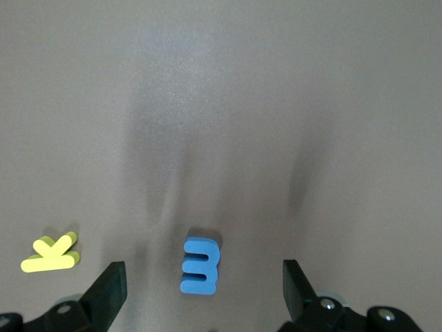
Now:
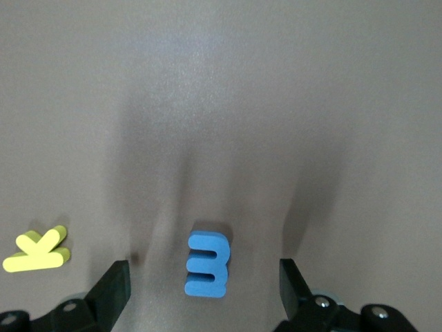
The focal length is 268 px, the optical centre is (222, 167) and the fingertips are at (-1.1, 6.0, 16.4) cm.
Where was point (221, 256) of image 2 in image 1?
[212, 259]
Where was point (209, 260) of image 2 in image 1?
[202, 262]
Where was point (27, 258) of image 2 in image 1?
[43, 260]
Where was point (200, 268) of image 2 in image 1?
[194, 269]
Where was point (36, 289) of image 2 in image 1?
[48, 287]
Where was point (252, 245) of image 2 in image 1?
[239, 249]
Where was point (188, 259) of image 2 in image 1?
[184, 262]
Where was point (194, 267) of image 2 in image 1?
[188, 268]
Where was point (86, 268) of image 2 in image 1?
[94, 269]
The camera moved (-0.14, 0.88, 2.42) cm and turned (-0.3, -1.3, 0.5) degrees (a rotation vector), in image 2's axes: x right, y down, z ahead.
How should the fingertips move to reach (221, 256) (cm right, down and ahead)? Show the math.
In image 1: (212, 259)
Lens distortion: small
With the camera's turn undone = (212, 259) rotated by (0.3, 1.3, -0.5) degrees = (219, 257)
Parallax in x = 219 - 221 = -2 px, too small to triangulate
Estimated depth: about 15.0 cm
Right of the camera = (x - centre x) * depth / focal length = (221 - 222) * 15.0 / 268 = -0.1 cm
Down from the camera = (y - centre y) * depth / focal length = (256 - 167) * 15.0 / 268 = 5.0 cm
From the fingertips = (right, down, depth) - fingertips = (-0.1, 5.0, 15.0) - (-1.1, 6.0, 16.4) = (1.0, -1.0, -1.4) cm
Between the fingers? maybe
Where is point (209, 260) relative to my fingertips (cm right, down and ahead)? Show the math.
In image 1: (202, 262)
Lens distortion: small
With the camera's turn undone = (202, 262) rotated by (0.3, 1.3, -0.5) degrees = (209, 260)
Parallax in x = 209 - 209 = 0 px, too small to triangulate
Estimated depth: about 15.0 cm
Right of the camera = (x - centre x) * depth / focal length = (209 - 222) * 15.0 / 268 = -0.7 cm
Down from the camera = (y - centre y) * depth / focal length = (260 - 167) * 15.0 / 268 = 5.2 cm
From the fingertips = (right, down, depth) - fingertips = (-0.7, 5.2, 15.0) - (-1.1, 6.0, 16.4) = (0.4, -0.8, -1.4) cm
Between the fingers? yes
